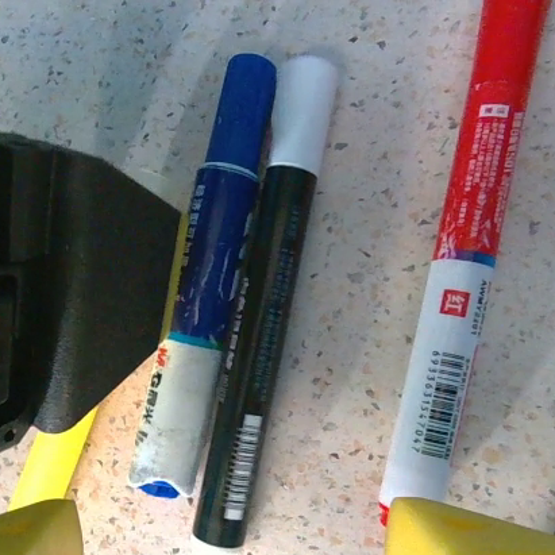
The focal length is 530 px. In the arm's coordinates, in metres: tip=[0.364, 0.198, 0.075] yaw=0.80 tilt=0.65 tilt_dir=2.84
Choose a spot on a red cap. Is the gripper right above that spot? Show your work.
Red cap: pixel (512, 41)
Spot straight below the gripper: (302, 471)
Gap right in the picture: about 0.058 m
Gap up in the picture: about 0.108 m
Picture right, in the arm's axes = (cos(yaw), sin(yaw)) = (cos(0.80), sin(0.80)) = (0.697, 0.717)
Picture up, in the arm's axes = (-sin(yaw), cos(yaw)) = (-0.717, 0.697)
Move = gap right * picture right + gap up * picture up = 0.058 * (0.697, 0.717) + 0.108 * (-0.717, 0.697) = (-0.037, 0.117) m
Goal = tip + move = (0.364, 0.198) + (-0.037, 0.117) = (0.327, 0.315) m
Length of the move = sqrt((-0.037)^2 + 0.117^2) = 0.123 m
Lined up (within 0.02 m)? 0.123 >= 0.02, so no
